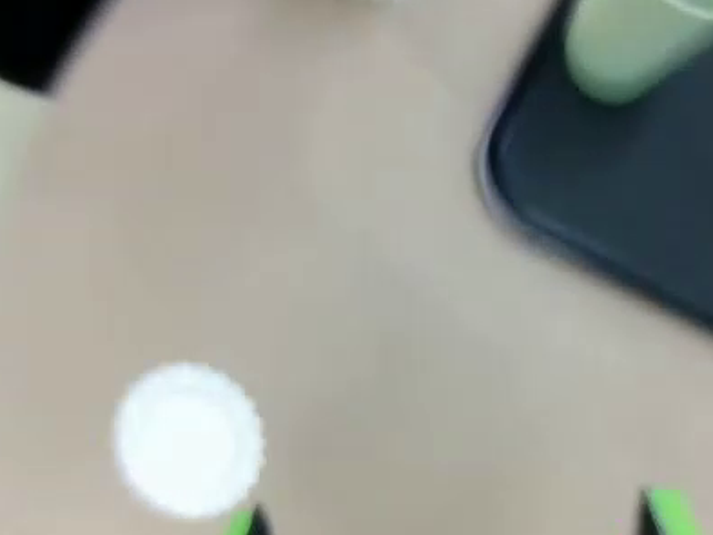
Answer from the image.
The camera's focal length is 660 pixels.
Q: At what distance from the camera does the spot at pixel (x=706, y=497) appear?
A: 37.9 centimeters.
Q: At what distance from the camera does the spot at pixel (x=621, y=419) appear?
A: 39.2 centimeters.
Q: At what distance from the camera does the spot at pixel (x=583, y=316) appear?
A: 40.2 centimeters.
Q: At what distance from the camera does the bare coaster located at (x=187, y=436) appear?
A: 41.7 centimeters.
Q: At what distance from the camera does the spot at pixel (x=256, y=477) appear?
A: 41.1 centimeters.
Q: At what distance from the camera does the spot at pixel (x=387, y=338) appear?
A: 41.1 centimeters.
